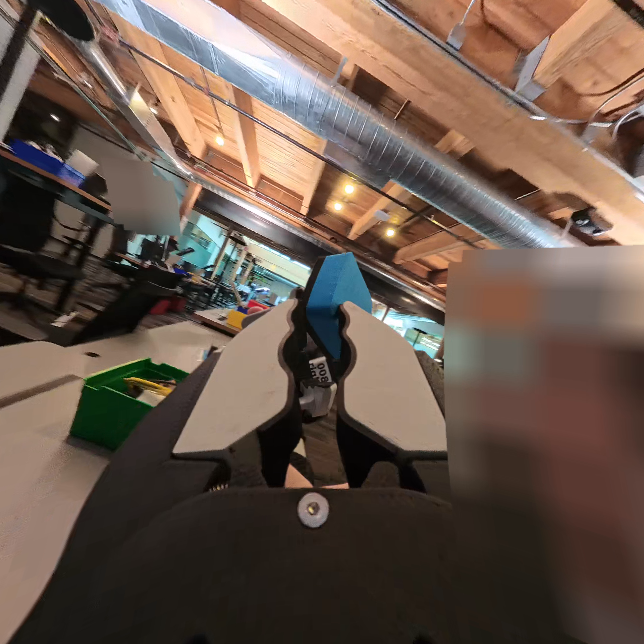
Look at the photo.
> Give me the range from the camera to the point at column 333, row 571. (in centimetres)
Approximately 4.2 cm.
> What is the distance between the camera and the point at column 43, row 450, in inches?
Its depth is about 15.9 in.
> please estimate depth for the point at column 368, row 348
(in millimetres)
I'd say 96 mm.
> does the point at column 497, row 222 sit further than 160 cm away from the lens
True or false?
True
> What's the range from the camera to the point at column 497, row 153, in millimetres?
About 2196 mm.
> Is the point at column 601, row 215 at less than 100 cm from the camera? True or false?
False
